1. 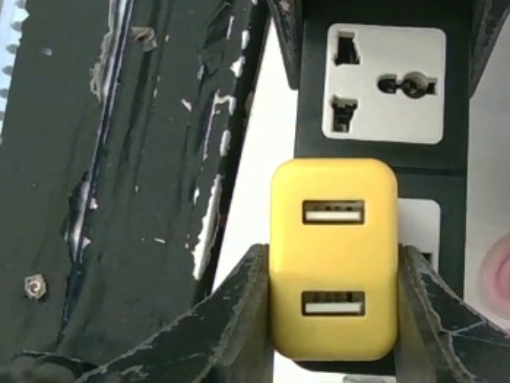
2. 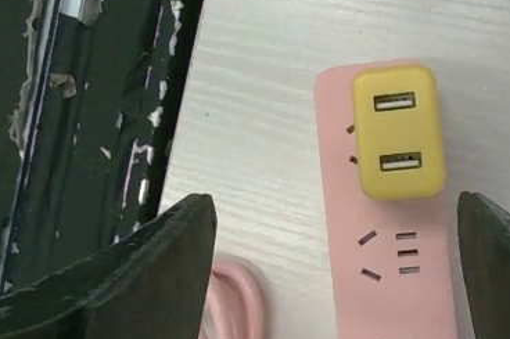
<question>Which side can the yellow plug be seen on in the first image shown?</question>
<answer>Right.</answer>
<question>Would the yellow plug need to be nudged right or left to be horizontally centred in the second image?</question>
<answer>Left.</answer>
